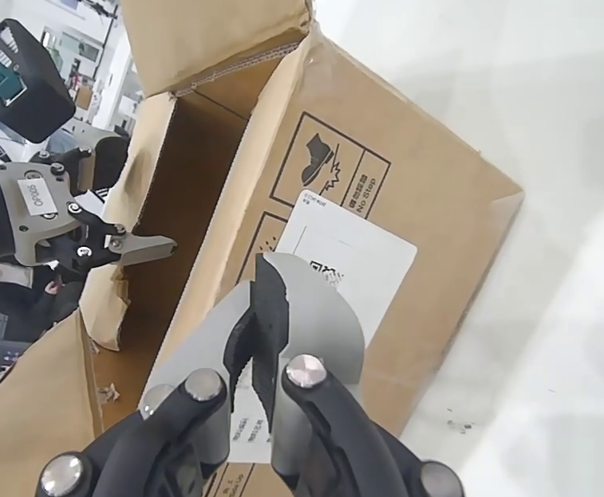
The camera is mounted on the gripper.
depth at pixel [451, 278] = 8.1 inches
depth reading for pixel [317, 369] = 3.3 inches
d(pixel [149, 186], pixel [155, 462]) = 10.6 inches
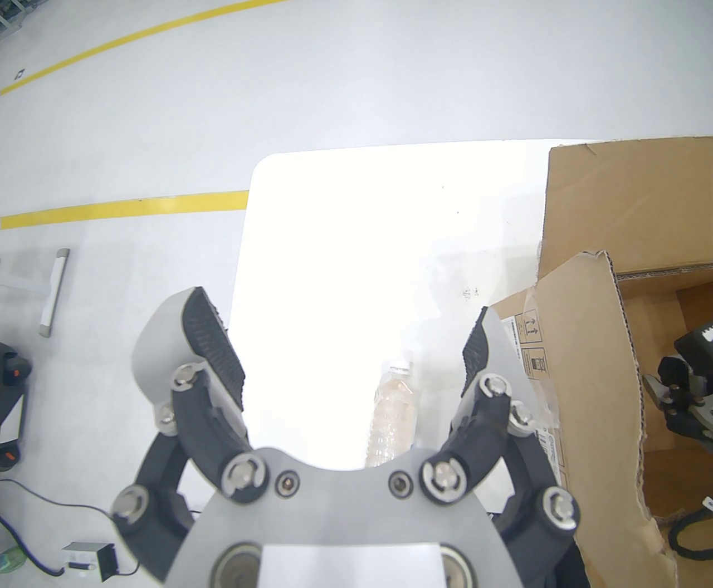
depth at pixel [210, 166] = 51.6 inches
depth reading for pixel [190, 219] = 50.2 inches
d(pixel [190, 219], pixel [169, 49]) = 51.0 inches
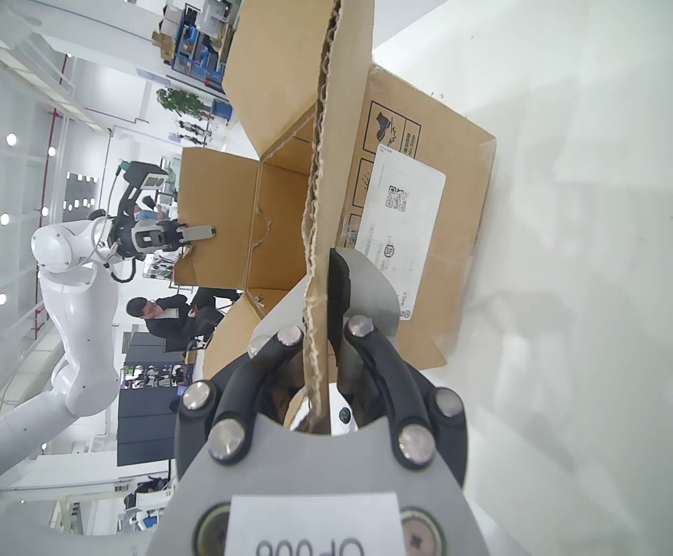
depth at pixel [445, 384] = 10.8 inches
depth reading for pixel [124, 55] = 159.4 inches
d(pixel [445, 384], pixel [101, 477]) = 256.4 inches
